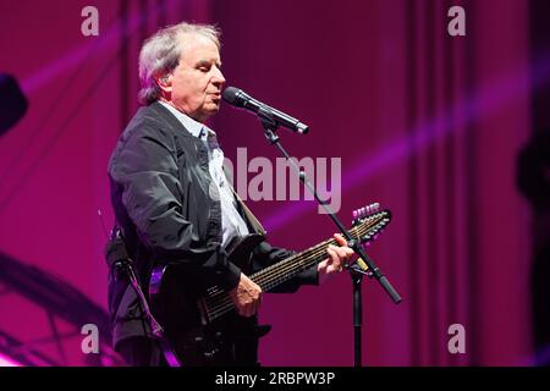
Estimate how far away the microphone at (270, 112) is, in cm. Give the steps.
Edge pixels: (223, 91), (307, 132)
True size parallel to the image plane ≈ 30.0 cm
Size in the image = √((307 - 223)² + (132 - 91)²) = 93 px
Focal length ≈ 1890 px
Depth = focal length × true size / size in the image = 1890 × 30.0 / 93 = 609.7 cm
